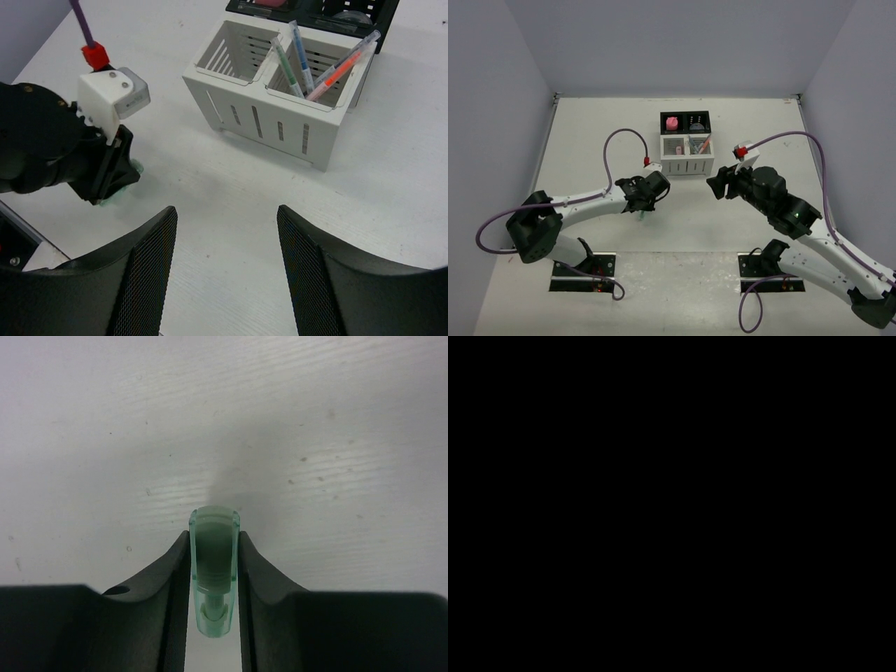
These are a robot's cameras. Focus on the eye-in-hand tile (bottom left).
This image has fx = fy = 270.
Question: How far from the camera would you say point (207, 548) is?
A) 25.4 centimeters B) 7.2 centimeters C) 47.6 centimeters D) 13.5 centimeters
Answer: D

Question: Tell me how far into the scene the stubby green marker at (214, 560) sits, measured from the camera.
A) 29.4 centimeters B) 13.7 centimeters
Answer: B

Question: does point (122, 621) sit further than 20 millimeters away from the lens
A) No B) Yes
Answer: B

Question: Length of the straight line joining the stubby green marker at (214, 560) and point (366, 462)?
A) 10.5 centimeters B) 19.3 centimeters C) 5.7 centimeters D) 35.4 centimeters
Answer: A

